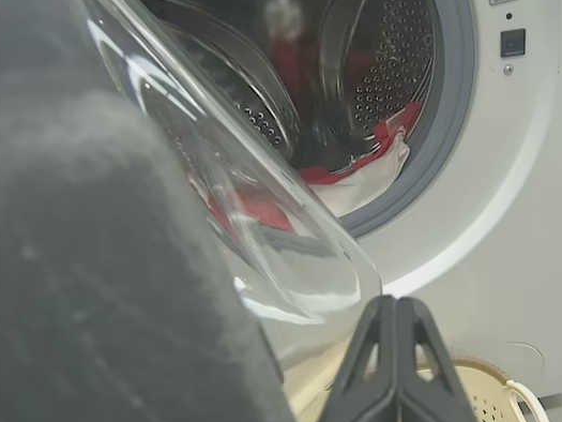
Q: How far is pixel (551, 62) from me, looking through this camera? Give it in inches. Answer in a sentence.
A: From the viewpoint of this photo, pixel (551, 62) is 15.9in away.
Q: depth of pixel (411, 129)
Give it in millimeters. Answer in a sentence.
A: The z-distance from the camera to pixel (411, 129) is 486mm.
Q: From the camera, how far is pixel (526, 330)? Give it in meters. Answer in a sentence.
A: Pixel (526, 330) appears at a camera distance of 0.530m.
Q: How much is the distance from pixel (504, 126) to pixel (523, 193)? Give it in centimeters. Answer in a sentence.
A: In the real scene, pixel (504, 126) and pixel (523, 193) are separated by 6.7cm, point to point.
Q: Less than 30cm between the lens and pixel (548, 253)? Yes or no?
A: no
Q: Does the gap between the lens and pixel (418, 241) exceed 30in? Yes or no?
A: no
